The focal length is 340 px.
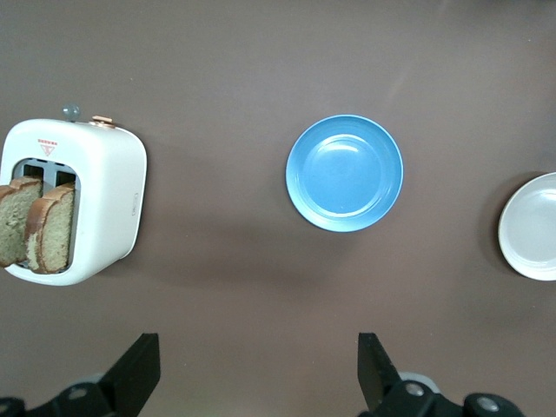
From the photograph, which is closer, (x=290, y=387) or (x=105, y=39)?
(x=105, y=39)

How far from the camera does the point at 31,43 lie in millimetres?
557

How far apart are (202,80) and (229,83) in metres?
0.046

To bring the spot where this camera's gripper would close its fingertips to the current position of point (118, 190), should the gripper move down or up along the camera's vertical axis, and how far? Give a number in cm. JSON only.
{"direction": "up", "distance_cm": 9.4}

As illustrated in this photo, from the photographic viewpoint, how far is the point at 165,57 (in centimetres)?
56.2

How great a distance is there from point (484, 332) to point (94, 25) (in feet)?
2.945

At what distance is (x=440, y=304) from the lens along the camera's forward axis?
64.1 cm

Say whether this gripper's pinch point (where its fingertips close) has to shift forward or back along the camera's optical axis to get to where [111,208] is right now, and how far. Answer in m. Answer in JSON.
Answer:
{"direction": "forward", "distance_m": 0.321}

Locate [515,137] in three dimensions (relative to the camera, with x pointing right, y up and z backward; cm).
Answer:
(41.3, 13.1, -58.7)

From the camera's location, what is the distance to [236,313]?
643mm

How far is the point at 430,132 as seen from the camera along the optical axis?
0.586 metres

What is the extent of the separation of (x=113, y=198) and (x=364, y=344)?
1.449ft

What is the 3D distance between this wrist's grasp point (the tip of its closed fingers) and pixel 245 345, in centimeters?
53.2

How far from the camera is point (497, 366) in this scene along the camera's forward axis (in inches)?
26.15

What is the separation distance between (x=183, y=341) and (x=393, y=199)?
1.564ft

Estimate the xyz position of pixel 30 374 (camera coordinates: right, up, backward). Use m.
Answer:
(-0.497, -0.323, -0.664)

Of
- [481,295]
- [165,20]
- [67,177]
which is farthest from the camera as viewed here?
[481,295]

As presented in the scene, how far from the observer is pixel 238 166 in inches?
23.42

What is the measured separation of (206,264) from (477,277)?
511mm

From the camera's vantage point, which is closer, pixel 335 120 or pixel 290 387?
pixel 335 120

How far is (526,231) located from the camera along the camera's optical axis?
0.605 metres

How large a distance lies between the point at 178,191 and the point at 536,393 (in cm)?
80.9

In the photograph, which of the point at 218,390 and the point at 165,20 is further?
the point at 218,390

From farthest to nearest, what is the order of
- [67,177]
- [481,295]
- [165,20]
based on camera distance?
[481,295] → [165,20] → [67,177]

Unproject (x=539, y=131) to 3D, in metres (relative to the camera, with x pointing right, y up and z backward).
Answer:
(0.453, 0.142, -0.586)

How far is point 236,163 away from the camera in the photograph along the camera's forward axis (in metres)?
0.594

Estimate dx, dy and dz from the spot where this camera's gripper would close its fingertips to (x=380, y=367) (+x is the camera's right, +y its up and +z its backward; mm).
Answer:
(45, 8, 46)
